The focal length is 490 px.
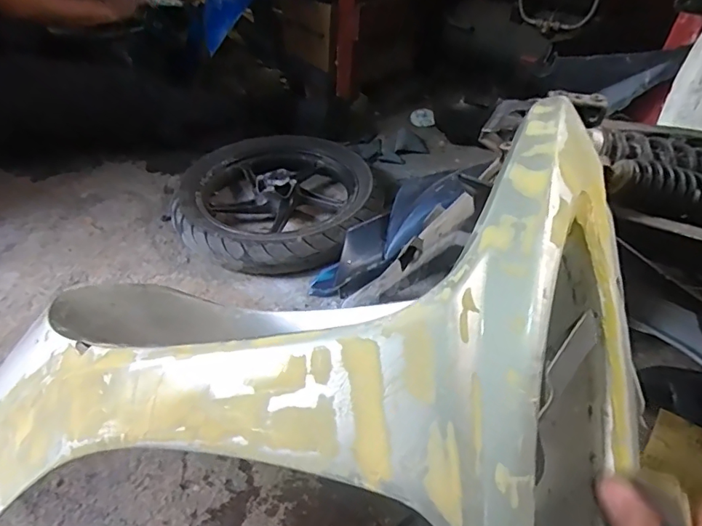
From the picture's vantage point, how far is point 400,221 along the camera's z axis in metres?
0.92

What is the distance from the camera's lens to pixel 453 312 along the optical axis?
0.30 metres

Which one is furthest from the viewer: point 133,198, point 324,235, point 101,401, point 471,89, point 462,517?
point 471,89

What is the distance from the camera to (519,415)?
28.6 centimetres

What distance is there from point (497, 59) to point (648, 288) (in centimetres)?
87.3

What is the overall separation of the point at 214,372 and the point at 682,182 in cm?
47.0

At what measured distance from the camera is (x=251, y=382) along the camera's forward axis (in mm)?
333

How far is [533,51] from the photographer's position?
1.37 m

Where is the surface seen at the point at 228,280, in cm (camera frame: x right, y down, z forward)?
(-25.6, 3.7, 100.6)

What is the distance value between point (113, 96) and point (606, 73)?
1138mm

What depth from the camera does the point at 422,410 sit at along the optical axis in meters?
0.29

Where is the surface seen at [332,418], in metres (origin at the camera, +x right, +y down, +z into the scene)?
(-0.012, 0.097, 0.302)

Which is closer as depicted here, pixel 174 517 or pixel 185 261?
pixel 174 517

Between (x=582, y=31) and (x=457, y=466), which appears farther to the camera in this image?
(x=582, y=31)

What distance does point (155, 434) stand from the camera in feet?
1.15

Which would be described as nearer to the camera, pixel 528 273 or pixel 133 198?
pixel 528 273

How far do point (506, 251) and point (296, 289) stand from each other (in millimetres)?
700

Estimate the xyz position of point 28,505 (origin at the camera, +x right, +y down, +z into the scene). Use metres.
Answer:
(-0.443, 0.333, 0.636)

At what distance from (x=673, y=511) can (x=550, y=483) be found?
0.235ft

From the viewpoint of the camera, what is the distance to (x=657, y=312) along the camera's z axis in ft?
2.68

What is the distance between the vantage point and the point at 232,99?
5.729ft

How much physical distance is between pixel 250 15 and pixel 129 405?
159.0cm

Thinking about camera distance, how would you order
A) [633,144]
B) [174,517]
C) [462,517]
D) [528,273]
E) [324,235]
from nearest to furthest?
[462,517]
[528,273]
[633,144]
[174,517]
[324,235]
